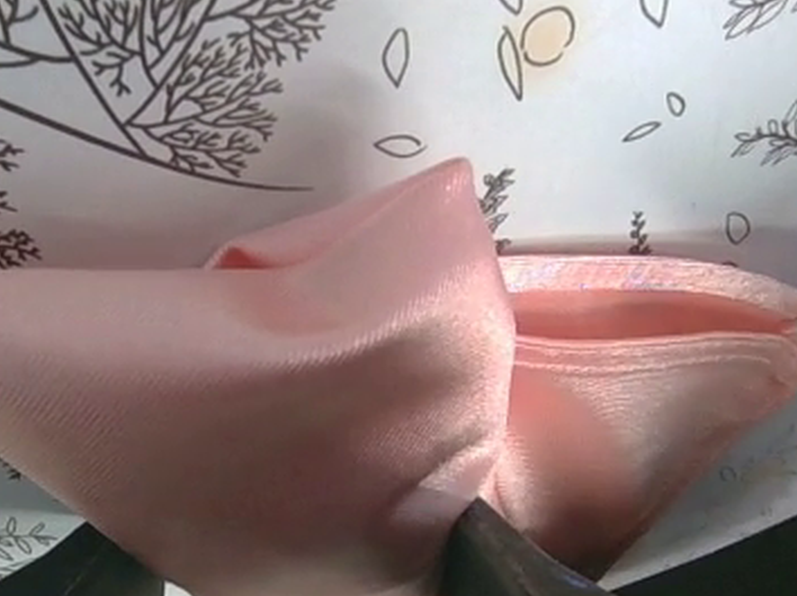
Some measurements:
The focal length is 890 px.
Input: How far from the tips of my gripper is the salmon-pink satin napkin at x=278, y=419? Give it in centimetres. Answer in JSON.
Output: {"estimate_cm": 4.3}
